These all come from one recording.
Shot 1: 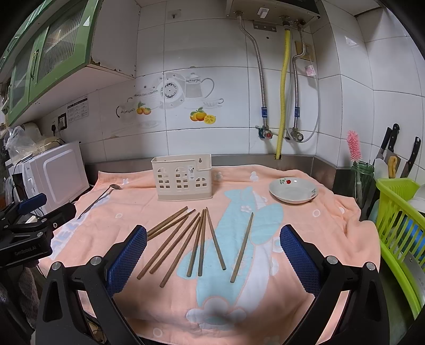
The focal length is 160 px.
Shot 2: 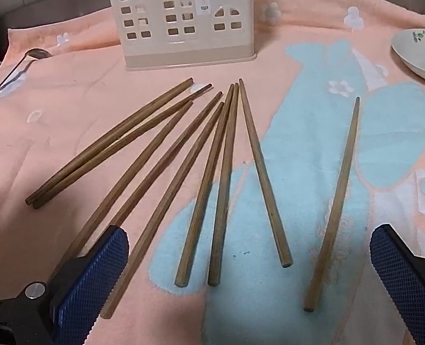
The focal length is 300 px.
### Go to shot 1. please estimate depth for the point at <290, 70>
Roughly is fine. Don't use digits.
twenty inches

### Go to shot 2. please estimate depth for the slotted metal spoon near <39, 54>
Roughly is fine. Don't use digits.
eighteen inches

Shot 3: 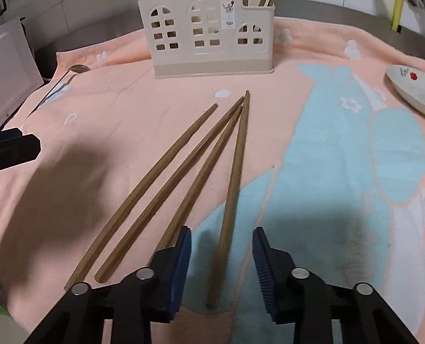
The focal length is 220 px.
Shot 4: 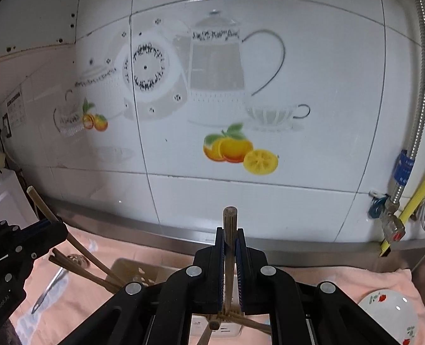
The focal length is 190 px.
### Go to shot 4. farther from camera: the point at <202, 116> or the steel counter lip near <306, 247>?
the steel counter lip near <306, 247>

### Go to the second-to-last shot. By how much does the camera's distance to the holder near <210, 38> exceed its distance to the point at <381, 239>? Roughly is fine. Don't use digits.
six inches

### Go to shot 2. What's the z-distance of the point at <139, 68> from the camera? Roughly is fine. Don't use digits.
sixteen inches

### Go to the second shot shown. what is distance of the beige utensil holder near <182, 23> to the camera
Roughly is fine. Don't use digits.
fourteen inches

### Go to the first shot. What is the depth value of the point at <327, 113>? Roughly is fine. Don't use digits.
twenty inches

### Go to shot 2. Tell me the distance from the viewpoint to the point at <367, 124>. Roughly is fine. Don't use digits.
eleven inches

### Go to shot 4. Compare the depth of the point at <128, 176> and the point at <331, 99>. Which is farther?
the point at <128, 176>

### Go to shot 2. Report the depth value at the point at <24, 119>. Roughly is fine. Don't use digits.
fourteen inches

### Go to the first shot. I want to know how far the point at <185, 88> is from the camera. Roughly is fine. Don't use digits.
twenty-two inches

